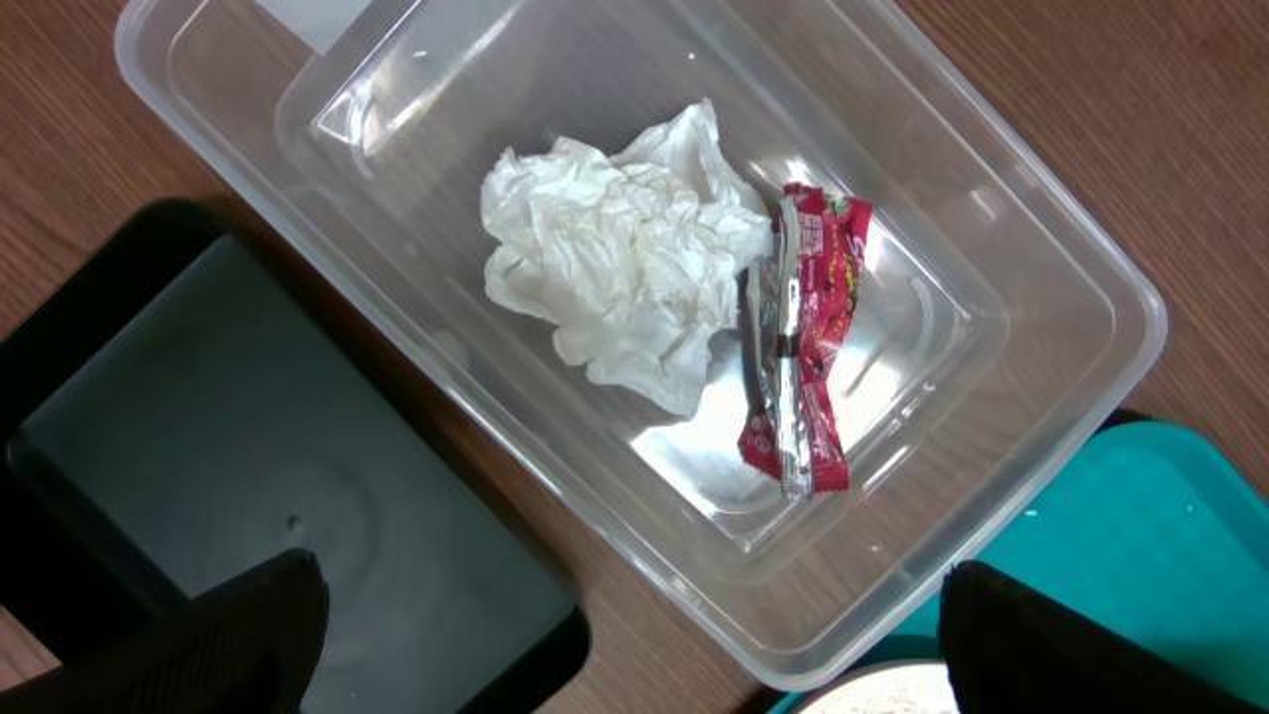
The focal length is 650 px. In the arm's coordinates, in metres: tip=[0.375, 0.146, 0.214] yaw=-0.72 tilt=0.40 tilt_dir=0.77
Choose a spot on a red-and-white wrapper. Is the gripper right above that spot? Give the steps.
Red-and-white wrapper: pixel (806, 340)
Going straight down, the gripper lands at: (619, 402)
Gap right in the image ≈ 0.079 m
Gap up in the image ≈ 0.031 m
Image right, in the arm's axes = (cos(yaw), sin(yaw)) = (cos(-0.72), sin(-0.72)) = (0.752, -0.659)
Image up, in the arm's axes = (-sin(yaw), cos(yaw)) = (0.659, 0.752)
Move = gap right × image right + gap up × image up = 0.079 × (0.752, -0.659) + 0.031 × (0.659, 0.752) = (0.080, -0.029) m
Target = tip + move = (0.375, 0.146) + (0.080, -0.029) = (0.455, 0.117) m
Distance to move = √(0.080² + (-0.029)²) = 0.085 m
Lined up (within 0.02 m)? 0.085 ≥ 0.02, so no
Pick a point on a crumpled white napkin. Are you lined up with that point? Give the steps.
Crumpled white napkin: pixel (625, 258)
Going straight down, the gripper lands at: (619, 402)
Gap right in the image ≈ 0.001 m
Gap up in the image ≈ 0.064 m
Image right, in the arm's axes = (cos(yaw), sin(yaw)) = (cos(-0.72), sin(-0.72)) = (0.752, -0.659)
Image up, in the arm's axes = (-sin(yaw), cos(yaw)) = (0.659, 0.752)
Move = gap right × image right + gap up × image up = 0.001 × (0.752, -0.659) + 0.064 × (0.659, 0.752) = (0.043, 0.047) m
Target = tip + move = (0.375, 0.146) + (0.043, 0.047) = (0.418, 0.193) m
Distance to move = √(0.043² + 0.047²) = 0.064 m
Lined up (within 0.02 m)? 0.064 ≥ 0.02, so no
